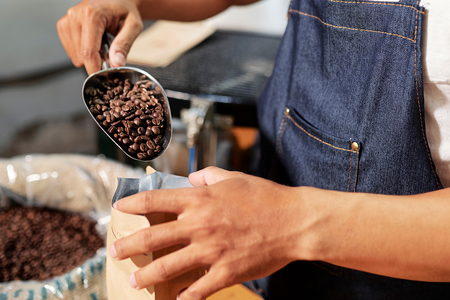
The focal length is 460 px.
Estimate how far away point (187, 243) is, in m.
0.283
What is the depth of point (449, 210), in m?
0.282
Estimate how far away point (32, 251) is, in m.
0.495
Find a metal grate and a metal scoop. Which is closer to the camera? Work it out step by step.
Metal grate: at (221, 68), depth ~ 67.6 cm
Metal scoop: at (132, 78), depth ~ 42.1 cm
Depths: 42.1 < 67.6
Closer: metal scoop
